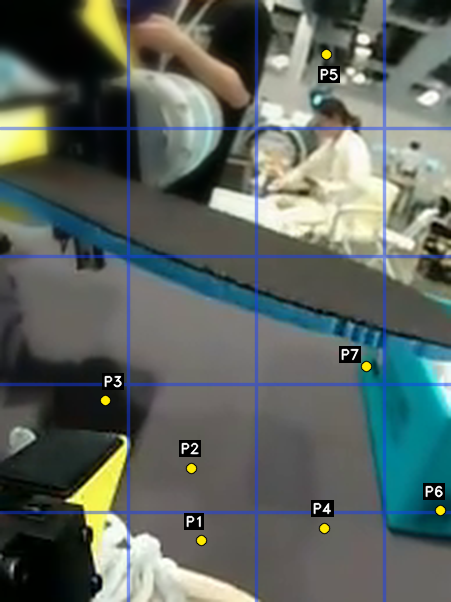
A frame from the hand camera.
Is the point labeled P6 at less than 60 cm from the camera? Yes
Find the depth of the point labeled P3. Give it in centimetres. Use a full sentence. The point labeled P3 lies at roughly 53.5 cm from the camera.
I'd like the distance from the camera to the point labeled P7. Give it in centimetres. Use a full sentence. The distance from the camera to the point labeled P7 comes out to 69.5 cm.
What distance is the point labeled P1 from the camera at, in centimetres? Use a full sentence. In this image, the depth of the point labeled P1 is roughly 37.8 cm.
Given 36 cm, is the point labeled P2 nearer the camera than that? No
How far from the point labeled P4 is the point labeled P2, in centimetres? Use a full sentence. As the crow flies, the point labeled P2 to the point labeled P4 is 14.0 cm.
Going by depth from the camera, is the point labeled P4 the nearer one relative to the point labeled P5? Yes
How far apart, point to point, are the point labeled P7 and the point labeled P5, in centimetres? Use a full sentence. The distance of the point labeled P7 from the point labeled P5 is about 705.1 cm.
